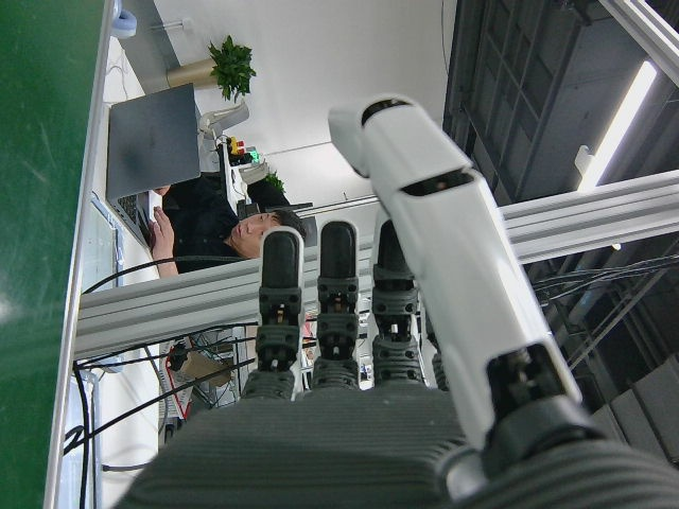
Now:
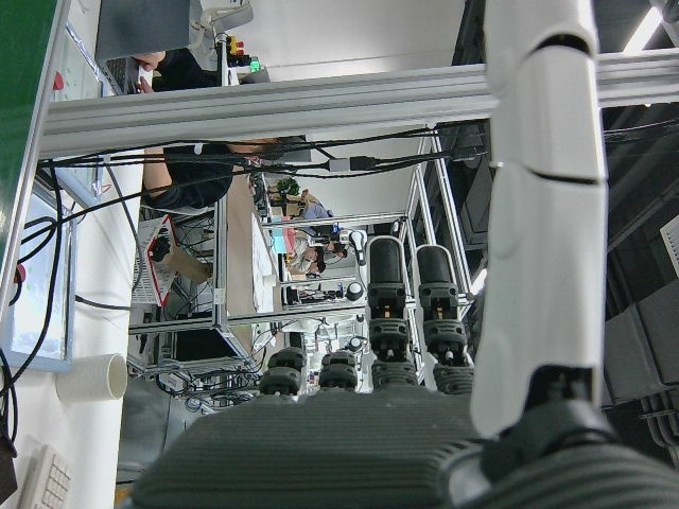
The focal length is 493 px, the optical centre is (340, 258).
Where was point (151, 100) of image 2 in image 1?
[181, 282]
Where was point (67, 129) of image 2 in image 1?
[90, 328]
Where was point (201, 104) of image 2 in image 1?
[236, 281]
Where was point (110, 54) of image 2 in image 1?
[121, 191]
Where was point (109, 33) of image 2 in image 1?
[119, 171]
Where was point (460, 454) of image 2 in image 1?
on the gripper
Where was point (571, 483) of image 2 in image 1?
on the gripper
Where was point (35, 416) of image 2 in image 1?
out of view
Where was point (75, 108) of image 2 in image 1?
[98, 302]
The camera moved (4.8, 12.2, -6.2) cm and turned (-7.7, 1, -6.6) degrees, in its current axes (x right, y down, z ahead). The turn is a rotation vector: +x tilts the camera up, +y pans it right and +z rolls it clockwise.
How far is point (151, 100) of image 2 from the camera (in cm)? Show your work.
Same point in image 1: (181, 282)
Lens distortion: small
With the camera's turn undone = (181, 282) rotated by (7.7, -1, 6.6) degrees = (173, 197)
Disparity in y = 197 - 100 = 97 px
Pixels from centre = 197 - 258 = -61 px
Depth = (focal length * move down - pixels from centre * move ahead) / disparity = (493 * 12.2 - (-61) * (-6.2)) / 97 = (6014.6 - 378.2) / 97 = 5636.4 / 97 = 58.1 cm
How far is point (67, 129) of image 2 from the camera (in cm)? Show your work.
Same point in image 1: (90, 328)
Lens distortion: small
With the camera's turn undone = (90, 328) rotated by (7.7, -1, 6.6) degrees = (78, 232)
Disparity in y = 232 - 129 = 103 px
Pixels from centre = 232 - 258 = -26 px
Depth = (focal length * move down - pixels from centre * move ahead) / disparity = (493 * 12.2 - (-26) * (-6.2)) / 103 = (6014.6 - 161.2) / 103 = 5853.4 / 103 = 56.8 cm
